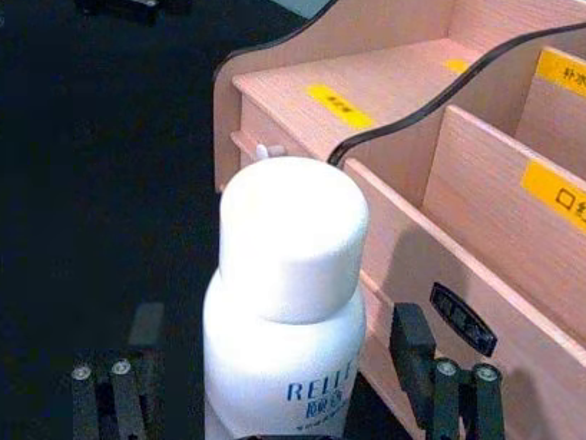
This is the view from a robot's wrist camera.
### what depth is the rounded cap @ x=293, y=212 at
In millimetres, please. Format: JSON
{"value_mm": 133}

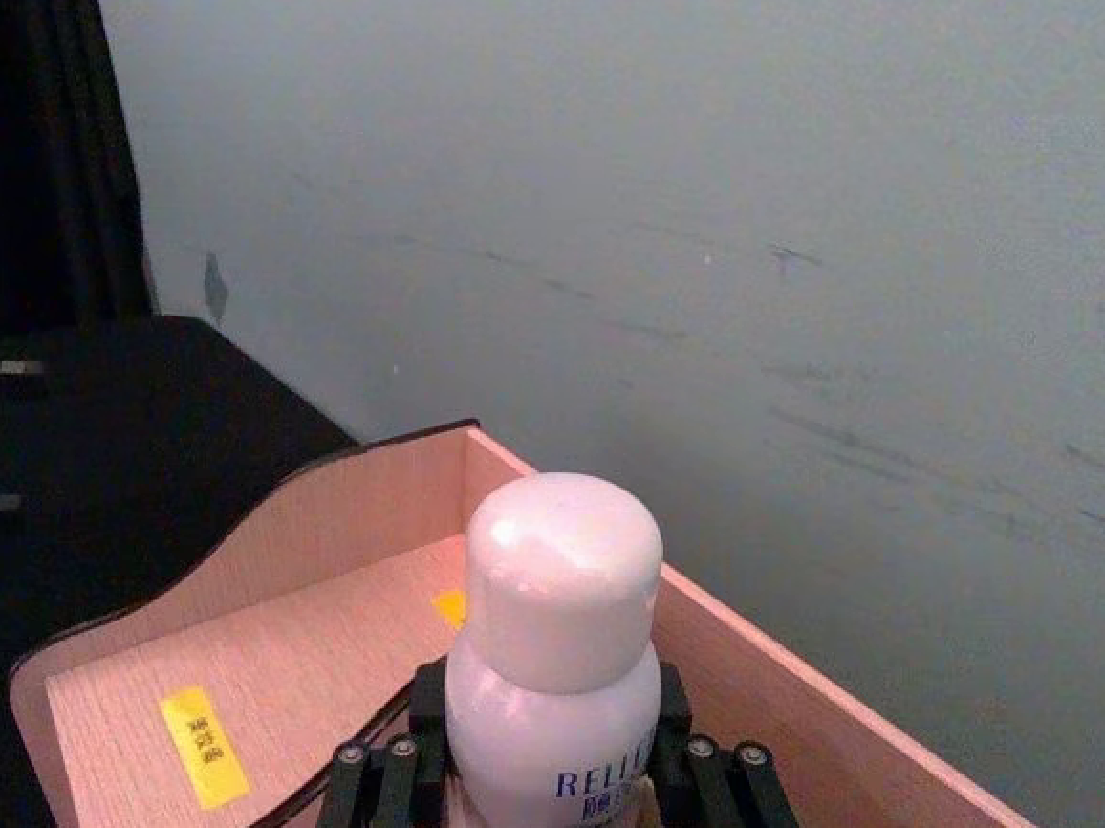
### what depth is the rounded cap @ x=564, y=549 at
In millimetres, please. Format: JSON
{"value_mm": 121}

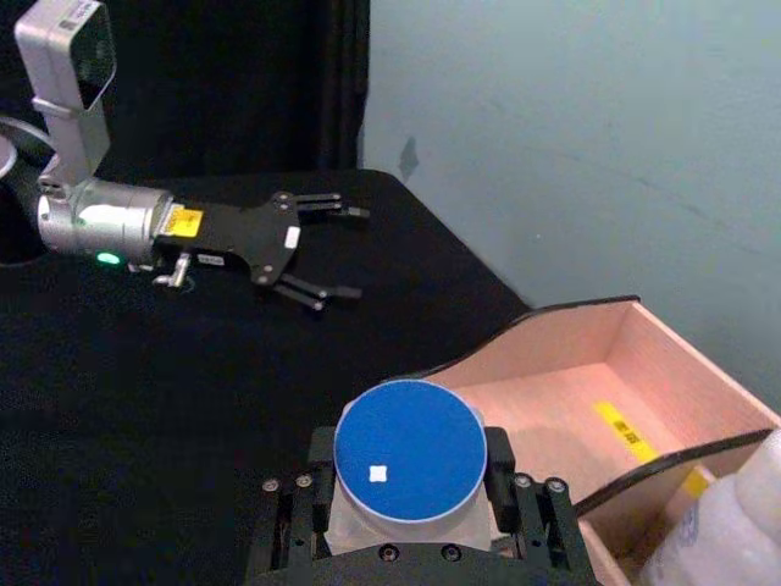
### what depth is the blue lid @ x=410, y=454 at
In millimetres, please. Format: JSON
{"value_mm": 143}

